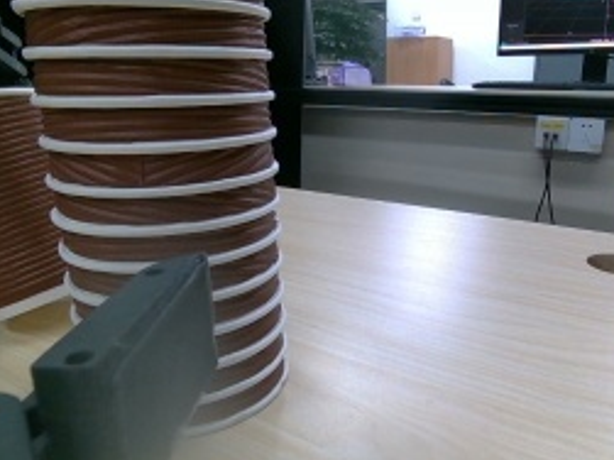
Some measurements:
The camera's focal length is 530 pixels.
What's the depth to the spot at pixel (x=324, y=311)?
The spot at pixel (x=324, y=311) sits about 32.2 centimeters away.
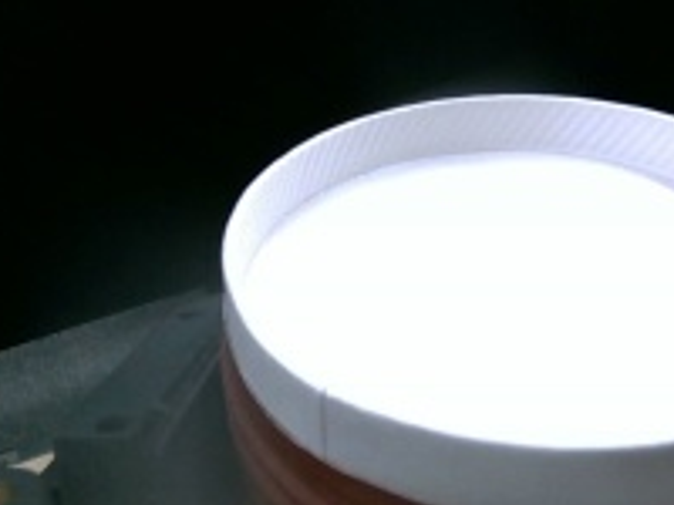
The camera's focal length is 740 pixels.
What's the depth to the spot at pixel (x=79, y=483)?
The spot at pixel (x=79, y=483) sits about 7.2 centimeters away.
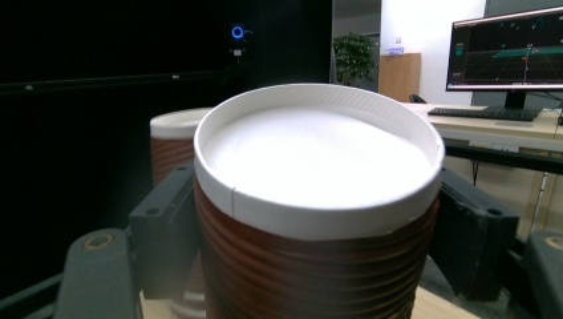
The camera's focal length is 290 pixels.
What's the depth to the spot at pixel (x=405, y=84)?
The spot at pixel (x=405, y=84) sits about 399.4 centimeters away.
